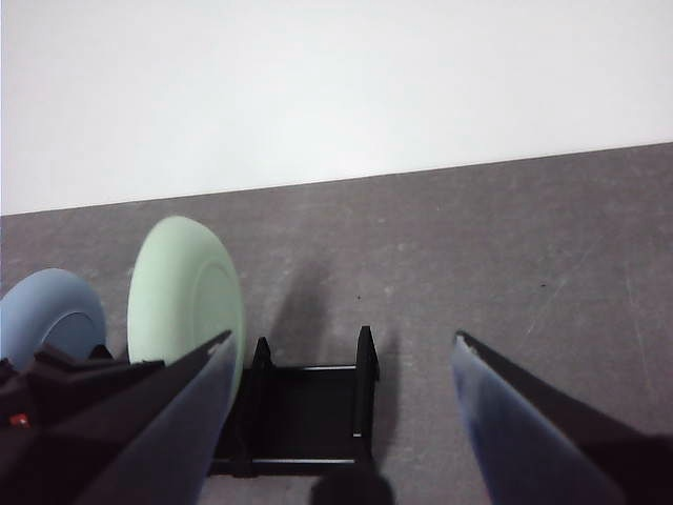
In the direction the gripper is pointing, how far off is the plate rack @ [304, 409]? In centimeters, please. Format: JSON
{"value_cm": 29.2}
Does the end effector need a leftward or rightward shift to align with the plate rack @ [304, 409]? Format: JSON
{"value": "left"}
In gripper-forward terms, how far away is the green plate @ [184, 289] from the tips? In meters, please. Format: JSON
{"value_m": 0.225}
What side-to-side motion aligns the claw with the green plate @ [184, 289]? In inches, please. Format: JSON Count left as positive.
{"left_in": 5.0}
